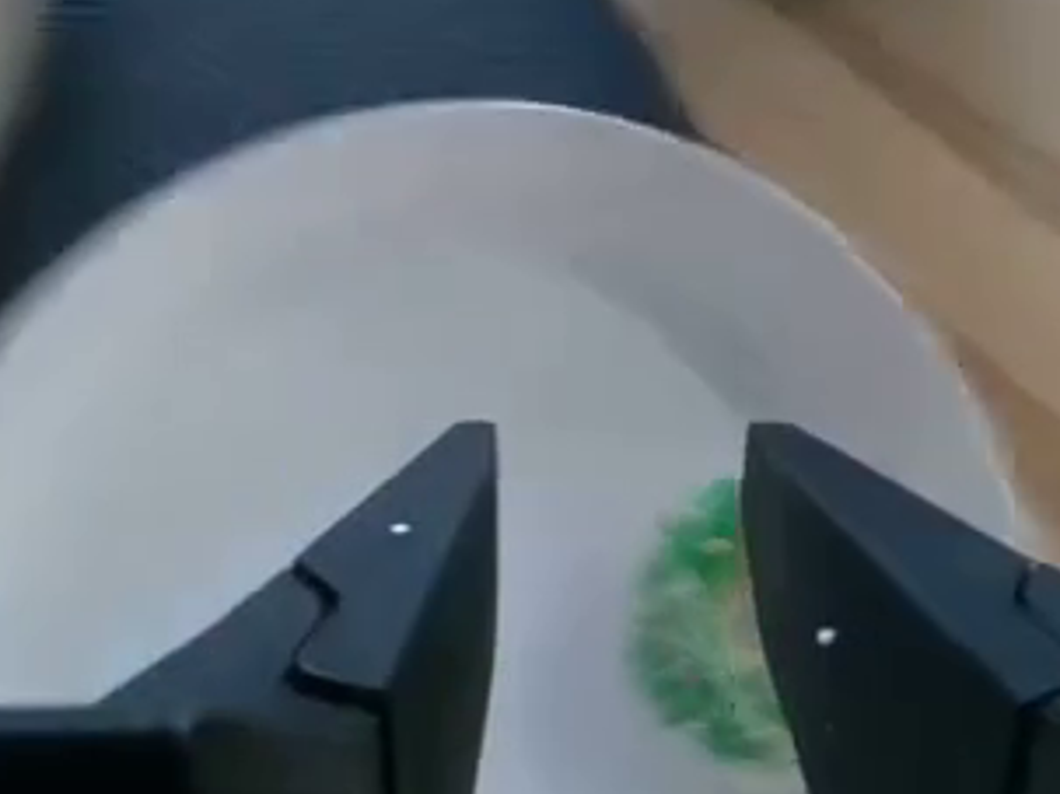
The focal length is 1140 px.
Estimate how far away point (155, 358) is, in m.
0.23
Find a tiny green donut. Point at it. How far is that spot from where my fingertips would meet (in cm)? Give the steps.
Where the fingertips would meet: at (638, 469), depth ≈ 10.9 cm
Tiny green donut: at (704, 620), depth ≈ 17.5 cm
Forward = object depth - fingertip depth = 17.5 - 10.9 = 6.6 cm
Right of the fingertips ≈ 1.7 cm
Down from the fingertips ≈ 3.5 cm
Straight-line distance = √(forward² + right² + down²) = √(6.6² + 1.7² + 3.5²) = 7.7 cm
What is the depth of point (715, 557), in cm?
17.9
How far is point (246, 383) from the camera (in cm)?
22.5
